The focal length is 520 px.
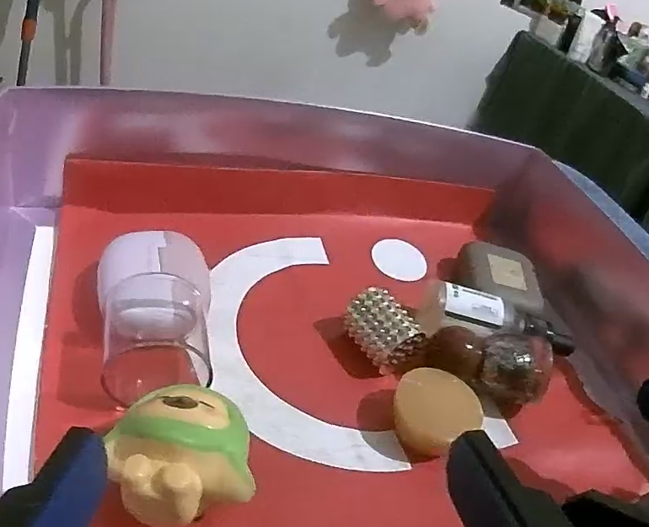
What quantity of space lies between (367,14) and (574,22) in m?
0.610

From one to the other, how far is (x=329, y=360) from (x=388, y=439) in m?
0.044

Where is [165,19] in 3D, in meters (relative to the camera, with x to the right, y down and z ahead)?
(-0.369, -0.597, 1.122)

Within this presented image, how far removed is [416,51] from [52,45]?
95.8 centimetres

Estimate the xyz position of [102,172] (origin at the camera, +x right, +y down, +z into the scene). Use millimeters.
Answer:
(-108, -46, 237)

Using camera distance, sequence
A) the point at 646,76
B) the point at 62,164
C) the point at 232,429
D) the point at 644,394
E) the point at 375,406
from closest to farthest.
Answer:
the point at 232,429 < the point at 644,394 < the point at 375,406 < the point at 62,164 < the point at 646,76

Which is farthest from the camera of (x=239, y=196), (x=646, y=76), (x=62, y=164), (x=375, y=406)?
(x=646, y=76)

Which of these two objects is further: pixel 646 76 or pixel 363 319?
pixel 646 76

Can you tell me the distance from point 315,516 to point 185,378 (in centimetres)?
6.7

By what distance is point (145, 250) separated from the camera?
7.90 inches

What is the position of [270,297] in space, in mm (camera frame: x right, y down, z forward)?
(-25, 15, 238)

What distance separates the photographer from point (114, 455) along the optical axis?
124 mm

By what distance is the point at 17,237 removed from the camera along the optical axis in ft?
0.723

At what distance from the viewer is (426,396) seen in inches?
7.69

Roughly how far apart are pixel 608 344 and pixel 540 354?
80mm

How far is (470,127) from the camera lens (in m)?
1.570

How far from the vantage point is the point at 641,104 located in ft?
3.675

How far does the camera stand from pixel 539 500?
0.283ft

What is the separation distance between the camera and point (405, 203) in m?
0.308

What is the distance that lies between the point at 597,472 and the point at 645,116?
3.480ft

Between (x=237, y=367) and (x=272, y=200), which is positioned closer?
(x=237, y=367)

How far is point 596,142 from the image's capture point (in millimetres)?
1114

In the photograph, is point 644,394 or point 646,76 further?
point 646,76
